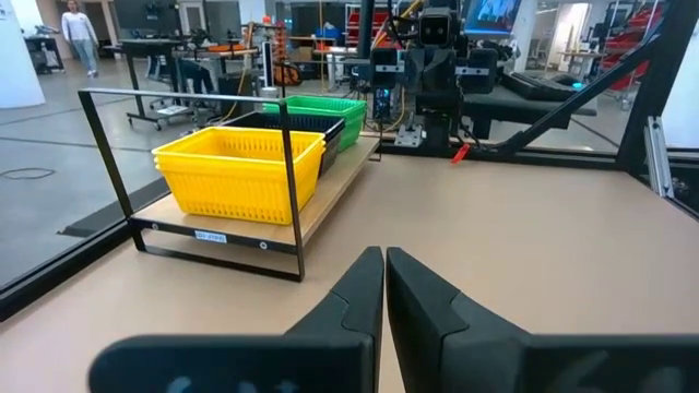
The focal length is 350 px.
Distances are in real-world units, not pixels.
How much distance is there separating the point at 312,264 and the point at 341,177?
0.487 ft

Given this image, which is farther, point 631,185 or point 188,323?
point 631,185

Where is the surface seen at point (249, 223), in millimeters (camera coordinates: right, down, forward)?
(-115, 26, 396)

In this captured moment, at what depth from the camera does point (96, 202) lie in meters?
2.00

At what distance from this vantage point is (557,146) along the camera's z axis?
30.84 inches

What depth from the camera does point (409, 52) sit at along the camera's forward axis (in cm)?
50.4

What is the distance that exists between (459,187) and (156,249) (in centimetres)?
49.3

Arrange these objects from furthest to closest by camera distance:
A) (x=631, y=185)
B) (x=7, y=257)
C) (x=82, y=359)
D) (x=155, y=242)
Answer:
(x=7, y=257)
(x=631, y=185)
(x=155, y=242)
(x=82, y=359)

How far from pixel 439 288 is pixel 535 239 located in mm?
477

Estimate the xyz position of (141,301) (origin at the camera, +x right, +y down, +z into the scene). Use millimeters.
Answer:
(-216, 104, 358)

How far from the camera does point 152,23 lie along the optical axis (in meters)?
3.19

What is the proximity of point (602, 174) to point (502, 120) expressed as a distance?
31.2 centimetres

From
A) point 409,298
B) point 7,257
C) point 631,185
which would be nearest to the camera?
point 409,298

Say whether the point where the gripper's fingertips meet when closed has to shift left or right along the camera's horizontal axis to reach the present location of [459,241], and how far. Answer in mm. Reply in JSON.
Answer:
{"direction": "right", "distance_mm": 136}

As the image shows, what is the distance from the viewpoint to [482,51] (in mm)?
528

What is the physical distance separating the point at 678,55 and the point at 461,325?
85.8 centimetres

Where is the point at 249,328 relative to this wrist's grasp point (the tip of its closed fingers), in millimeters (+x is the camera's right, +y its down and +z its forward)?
(-106, 101, 219)

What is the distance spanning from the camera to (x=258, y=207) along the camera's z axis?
0.39 m

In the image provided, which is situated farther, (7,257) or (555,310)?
(7,257)

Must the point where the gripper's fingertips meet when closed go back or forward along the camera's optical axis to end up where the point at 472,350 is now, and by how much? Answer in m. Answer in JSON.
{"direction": "back", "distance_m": 0.061}

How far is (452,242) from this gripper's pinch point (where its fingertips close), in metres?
0.39

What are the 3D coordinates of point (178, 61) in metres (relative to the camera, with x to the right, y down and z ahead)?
(-1.650, -1.312, 3.327)

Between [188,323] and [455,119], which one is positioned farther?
[455,119]

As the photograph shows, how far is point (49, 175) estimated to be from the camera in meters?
2.32

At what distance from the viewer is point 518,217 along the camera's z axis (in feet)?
1.78

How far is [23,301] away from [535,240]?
0.60 m

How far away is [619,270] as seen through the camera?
16.91 inches
